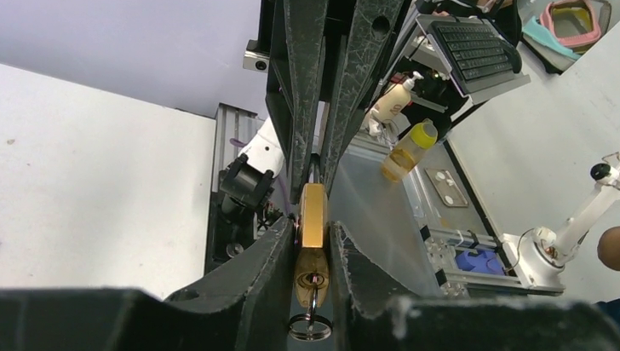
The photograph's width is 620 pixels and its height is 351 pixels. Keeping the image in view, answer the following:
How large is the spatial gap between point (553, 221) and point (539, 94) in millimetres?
850

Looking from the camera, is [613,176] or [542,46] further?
[542,46]

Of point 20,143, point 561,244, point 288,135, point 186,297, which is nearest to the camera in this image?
point 186,297

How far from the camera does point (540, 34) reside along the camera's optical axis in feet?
7.73

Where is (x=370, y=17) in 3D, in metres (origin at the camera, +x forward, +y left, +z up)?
(0.152, -0.025, 0.065)

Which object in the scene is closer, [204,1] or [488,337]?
[488,337]

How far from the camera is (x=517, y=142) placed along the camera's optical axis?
2403 mm

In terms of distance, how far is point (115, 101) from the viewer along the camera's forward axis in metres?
0.75

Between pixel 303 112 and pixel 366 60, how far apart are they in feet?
0.11

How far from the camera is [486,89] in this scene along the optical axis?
0.70 m

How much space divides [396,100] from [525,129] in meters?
1.68

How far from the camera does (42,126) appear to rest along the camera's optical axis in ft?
2.11

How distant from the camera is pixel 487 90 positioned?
0.70 metres

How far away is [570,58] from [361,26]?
2.67 metres

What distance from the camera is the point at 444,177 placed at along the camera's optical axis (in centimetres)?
267.4

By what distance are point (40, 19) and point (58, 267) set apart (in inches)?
18.64

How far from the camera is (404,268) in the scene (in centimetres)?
79.4

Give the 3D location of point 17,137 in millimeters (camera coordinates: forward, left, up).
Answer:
(612, 474, 61)

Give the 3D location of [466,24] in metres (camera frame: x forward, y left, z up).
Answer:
(0.767, -0.330, 0.318)

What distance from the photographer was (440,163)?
2778 mm

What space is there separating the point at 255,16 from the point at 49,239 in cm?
52.6

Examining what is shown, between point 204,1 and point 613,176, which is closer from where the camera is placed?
point 204,1

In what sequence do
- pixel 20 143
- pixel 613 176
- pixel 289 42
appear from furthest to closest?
pixel 613 176 > pixel 20 143 > pixel 289 42
